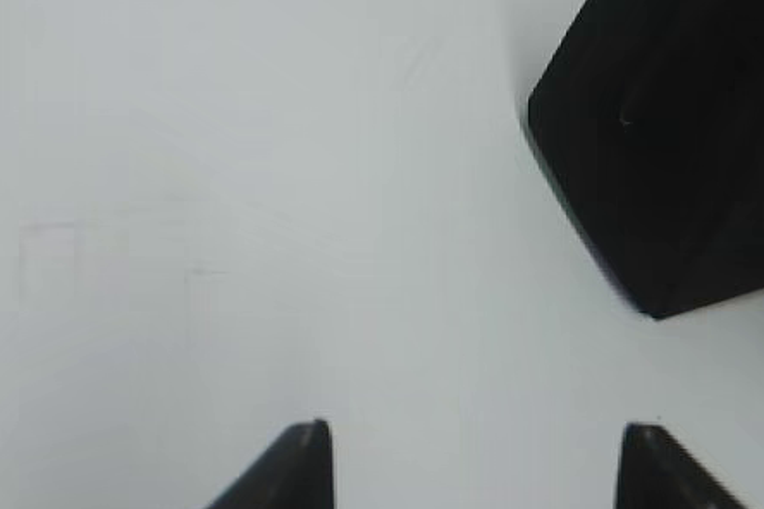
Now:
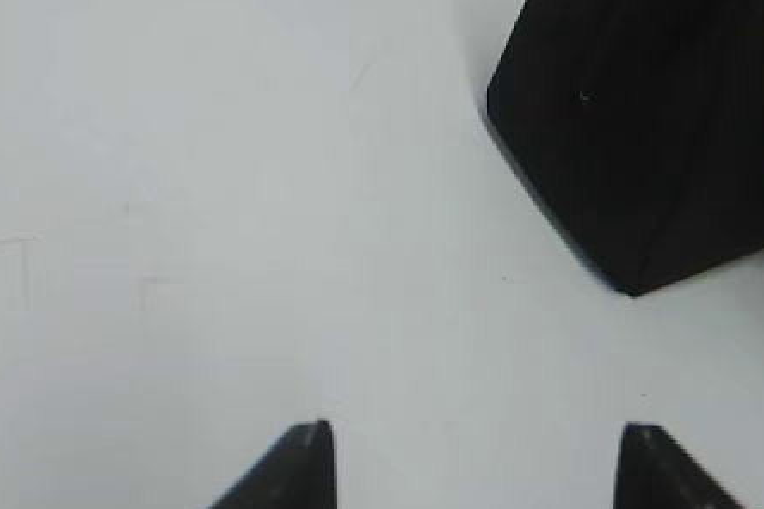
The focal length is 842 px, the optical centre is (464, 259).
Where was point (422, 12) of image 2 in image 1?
[471, 12]
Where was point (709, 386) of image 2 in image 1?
[724, 414]
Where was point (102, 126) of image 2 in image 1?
[155, 114]
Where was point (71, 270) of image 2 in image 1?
[120, 258]
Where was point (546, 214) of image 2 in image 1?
[578, 229]
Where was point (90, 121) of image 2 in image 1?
[143, 108]
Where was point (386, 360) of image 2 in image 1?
[413, 367]
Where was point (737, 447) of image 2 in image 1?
[746, 478]
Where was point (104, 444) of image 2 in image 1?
[143, 431]
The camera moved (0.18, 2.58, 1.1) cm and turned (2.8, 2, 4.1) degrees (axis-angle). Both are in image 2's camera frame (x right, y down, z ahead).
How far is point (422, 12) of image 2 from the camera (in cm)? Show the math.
Same point in image 1: (471, 12)
Lens distortion: small
Corrected for the turn = (471, 12) rotated by (-2.8, -2, -4.1) degrees = (426, 57)
Shift in y = 57 − 12 = 45 px
Pixels from centre = 57 − 259 = -202 px
Depth = (focal length × move down − pixels from centre × move ahead) / shift = (842 × 2.58 − (-202) × 1.1) / 45 = (2172.36 − (-222.2)) / 45 = 2394.56 / 45 = 53.2 cm
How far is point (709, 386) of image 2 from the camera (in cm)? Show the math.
Same point in image 1: (724, 414)
Lens distortion: small
Corrected for the turn = (724, 414) rotated by (-2.8, -2, -4.1) degrees = (706, 437)
Shift in y = 437 − 386 = 51 px
Pixels from centre = 437 − 259 = 178 px
Depth = (focal length × move down − pixels from centre × move ahead) / shift = (842 × 2.58 − 178 × 1.1) / 51 = (2172.36 − 195.8) / 51 = 1976.56 / 51 = 38.8 cm
